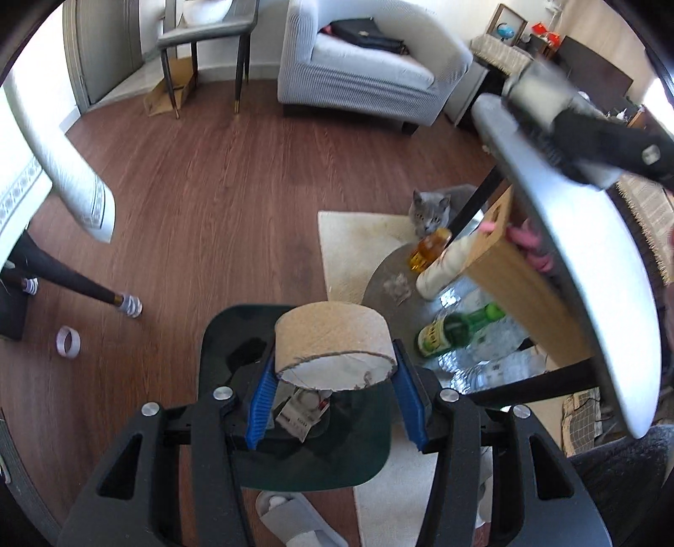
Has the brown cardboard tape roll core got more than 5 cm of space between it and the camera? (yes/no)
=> yes
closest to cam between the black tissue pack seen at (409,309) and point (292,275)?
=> not in the image
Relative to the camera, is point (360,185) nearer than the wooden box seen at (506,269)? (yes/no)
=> no
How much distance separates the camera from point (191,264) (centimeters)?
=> 58.8
